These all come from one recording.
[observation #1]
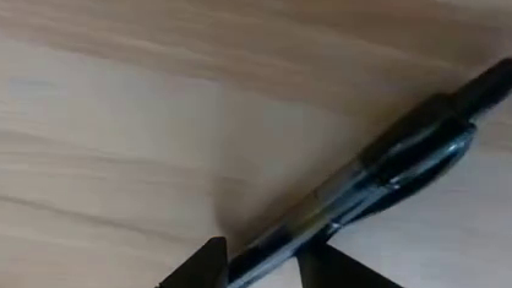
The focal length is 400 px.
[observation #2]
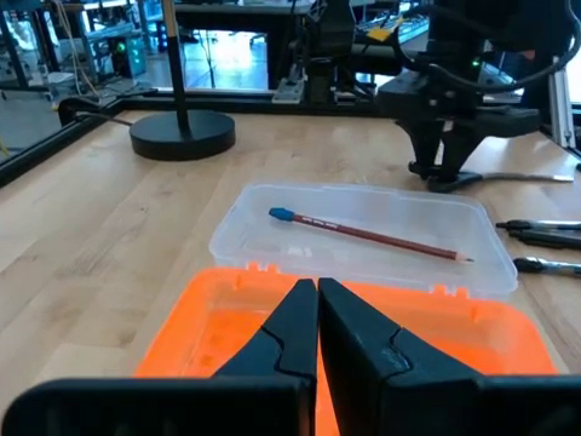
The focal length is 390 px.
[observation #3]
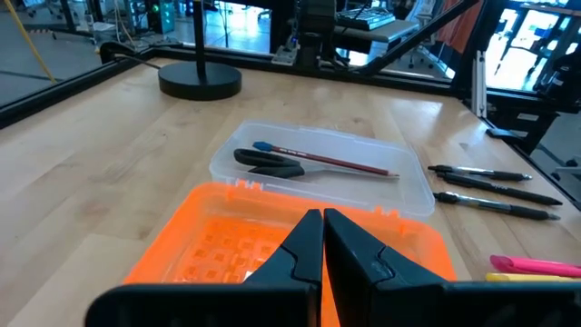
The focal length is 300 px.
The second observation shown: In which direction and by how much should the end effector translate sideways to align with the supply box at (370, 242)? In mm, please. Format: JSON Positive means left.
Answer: {"left_mm": -74}
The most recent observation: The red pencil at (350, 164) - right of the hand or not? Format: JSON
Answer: {"estimate": true}
